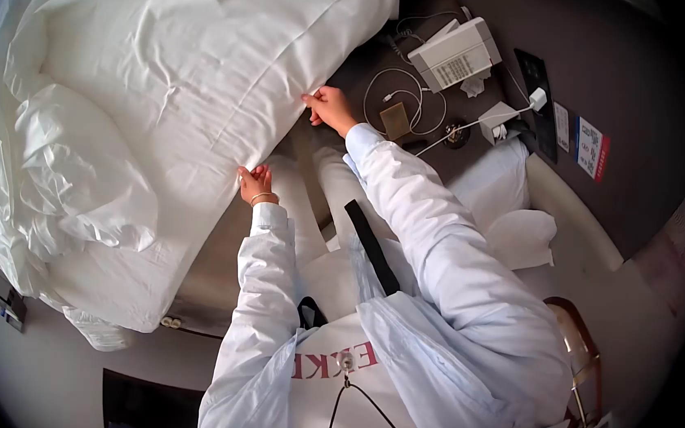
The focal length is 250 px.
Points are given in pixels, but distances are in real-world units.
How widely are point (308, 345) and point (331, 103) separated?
1.261ft

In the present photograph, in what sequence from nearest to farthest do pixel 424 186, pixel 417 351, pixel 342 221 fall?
pixel 417 351
pixel 424 186
pixel 342 221

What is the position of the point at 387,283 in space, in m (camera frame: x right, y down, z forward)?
(0.085, 0.129, 0.449)

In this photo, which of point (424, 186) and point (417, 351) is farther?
point (424, 186)

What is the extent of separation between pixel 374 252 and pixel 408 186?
0.198 m

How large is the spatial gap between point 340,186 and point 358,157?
23.4 centimetres

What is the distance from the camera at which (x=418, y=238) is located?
0.982ft

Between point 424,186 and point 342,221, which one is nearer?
point 424,186

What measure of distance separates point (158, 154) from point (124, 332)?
1889 millimetres

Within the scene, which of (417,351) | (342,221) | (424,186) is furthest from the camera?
(342,221)

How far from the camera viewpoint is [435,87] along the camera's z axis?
1.662ft

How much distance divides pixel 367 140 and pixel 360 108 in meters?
0.217

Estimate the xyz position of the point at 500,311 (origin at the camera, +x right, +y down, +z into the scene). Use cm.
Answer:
(13.9, 8.6, 17.5)

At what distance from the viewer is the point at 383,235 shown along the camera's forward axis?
0.496 meters

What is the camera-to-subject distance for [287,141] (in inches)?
33.29

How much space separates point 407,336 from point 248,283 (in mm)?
261

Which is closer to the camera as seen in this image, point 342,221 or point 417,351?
point 417,351

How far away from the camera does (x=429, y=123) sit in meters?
0.611

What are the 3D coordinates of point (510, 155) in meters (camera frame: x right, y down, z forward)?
(0.615, -0.200, 0.739)

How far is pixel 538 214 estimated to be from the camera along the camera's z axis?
96.6 cm

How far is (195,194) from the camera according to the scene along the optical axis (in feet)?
1.685

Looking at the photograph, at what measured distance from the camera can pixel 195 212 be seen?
0.557 meters

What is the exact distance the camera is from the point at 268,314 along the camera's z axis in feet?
1.100
